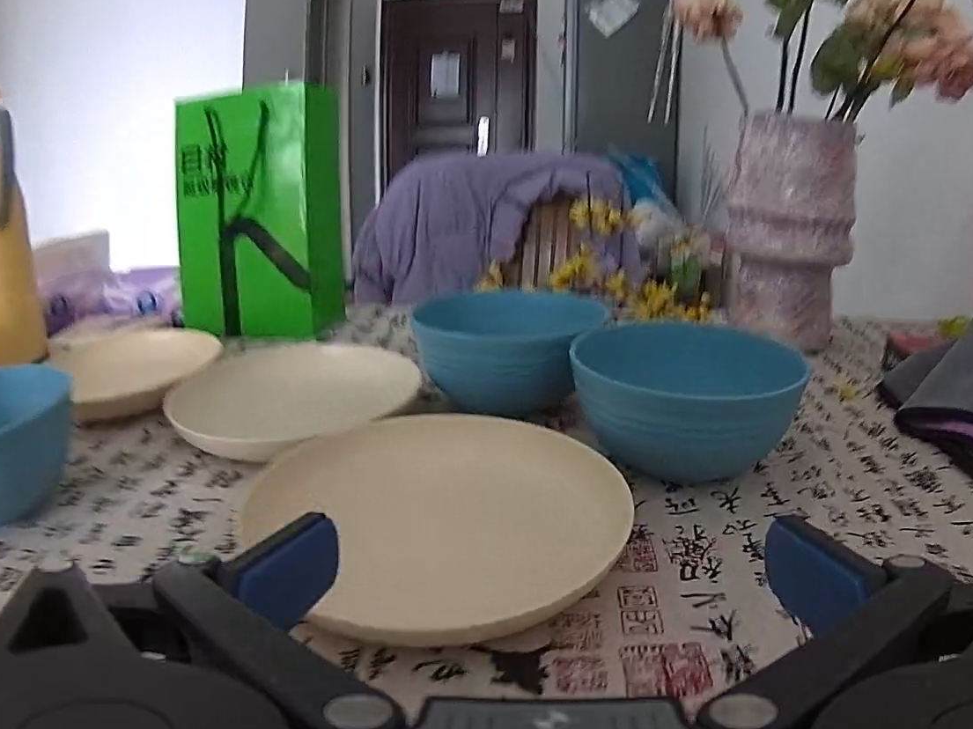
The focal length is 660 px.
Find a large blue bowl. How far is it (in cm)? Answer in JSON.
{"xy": [686, 403], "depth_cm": 34.2}
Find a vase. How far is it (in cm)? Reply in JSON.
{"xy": [794, 168], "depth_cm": 59.4}
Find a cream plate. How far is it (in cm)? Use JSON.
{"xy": [471, 526], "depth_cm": 35.1}
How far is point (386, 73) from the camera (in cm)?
473.4
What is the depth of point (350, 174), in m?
4.37
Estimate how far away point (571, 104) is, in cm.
313.8
